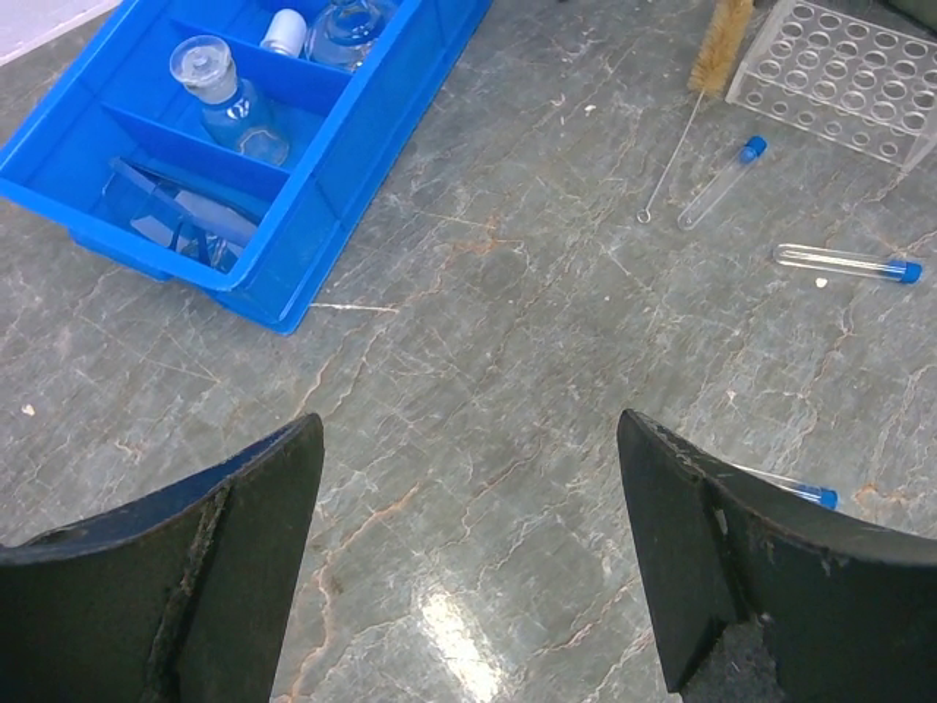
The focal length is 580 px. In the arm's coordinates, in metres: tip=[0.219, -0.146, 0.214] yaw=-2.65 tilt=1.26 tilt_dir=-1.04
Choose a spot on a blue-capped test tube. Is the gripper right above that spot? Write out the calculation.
Blue-capped test tube: pixel (756, 145)
Where the gripper would land: (512, 511)
Offset right in the picture ≈ 0.174 m
Offset up in the picture ≈ 0.237 m
Picture right, in the arm's axes = (cos(yaw), sin(yaw)) = (cos(-2.65), sin(-2.65)) = (-0.882, -0.472)
Picture up, in the arm's axes = (-sin(yaw), cos(yaw)) = (0.472, -0.882)
Move = offset right · picture right + offset up · picture up = 0.174 · (-0.882, -0.472) + 0.237 · (0.472, -0.882) = (-0.042, -0.291) m
Target = tip + move = (0.219, -0.146) + (-0.042, -0.291) = (0.177, -0.437) m
Length of the move = √((-0.042)² + (-0.291)²) = 0.294 m
Lined up (within 0.02 m)? 0.294 ≥ 0.02, so no
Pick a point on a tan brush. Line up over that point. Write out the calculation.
Tan brush: pixel (723, 37)
Where the gripper would land: (512, 511)
Offset right in the picture ≈ 0.163 m
Offset up in the picture ≈ 0.327 m
Picture right, in the arm's axes = (cos(yaw), sin(yaw)) = (cos(-2.65), sin(-2.65)) = (-0.882, -0.472)
Picture up, in the arm's axes = (-sin(yaw), cos(yaw)) = (0.472, -0.882)
Move = offset right · picture right + offset up · picture up = 0.163 · (-0.882, -0.472) + 0.327 · (0.472, -0.882) = (0.011, -0.365) m
Target = tip + move = (0.219, -0.146) + (0.011, -0.365) = (0.230, -0.511) m
Length of the move = √(0.011² + (-0.365)²) = 0.365 m
Lined up before moving (within 0.02 m)? 0.365 ≥ 0.02, so no
